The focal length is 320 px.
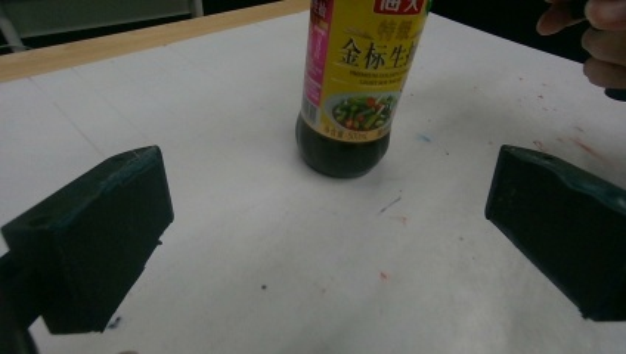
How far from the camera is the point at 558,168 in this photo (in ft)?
0.239

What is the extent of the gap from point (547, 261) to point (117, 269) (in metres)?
0.096

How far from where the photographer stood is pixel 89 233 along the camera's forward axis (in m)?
0.059

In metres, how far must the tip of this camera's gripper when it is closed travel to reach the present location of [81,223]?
0.070

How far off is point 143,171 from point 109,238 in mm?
17

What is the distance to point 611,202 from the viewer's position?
6.2 centimetres

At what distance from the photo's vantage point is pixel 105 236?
62 mm

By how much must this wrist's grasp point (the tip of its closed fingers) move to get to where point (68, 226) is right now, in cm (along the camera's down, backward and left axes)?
(1.3, 5.4, 4.6)

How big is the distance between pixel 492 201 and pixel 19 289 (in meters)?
0.105

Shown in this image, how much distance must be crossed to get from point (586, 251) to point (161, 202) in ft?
0.319

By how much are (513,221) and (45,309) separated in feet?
0.339

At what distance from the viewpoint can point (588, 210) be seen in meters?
0.065

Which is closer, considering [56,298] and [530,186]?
[56,298]

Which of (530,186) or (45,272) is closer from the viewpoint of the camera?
(45,272)

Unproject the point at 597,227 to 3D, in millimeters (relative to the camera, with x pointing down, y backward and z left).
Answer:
(10, -64, -57)

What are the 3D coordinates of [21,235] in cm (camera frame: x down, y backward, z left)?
(0.9, -5.1, 4.7)

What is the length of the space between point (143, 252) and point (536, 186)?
0.094 metres

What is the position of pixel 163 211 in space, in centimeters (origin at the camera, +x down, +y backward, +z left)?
(0.9, -8.2, 3.9)

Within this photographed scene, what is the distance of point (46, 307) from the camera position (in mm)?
56

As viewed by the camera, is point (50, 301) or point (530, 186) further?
point (530, 186)

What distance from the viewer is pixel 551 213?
73mm

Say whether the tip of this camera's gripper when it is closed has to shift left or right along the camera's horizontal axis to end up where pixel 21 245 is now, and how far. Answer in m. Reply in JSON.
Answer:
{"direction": "left", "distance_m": 0.052}

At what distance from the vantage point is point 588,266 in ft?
0.217

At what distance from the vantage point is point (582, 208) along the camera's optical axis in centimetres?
6.7
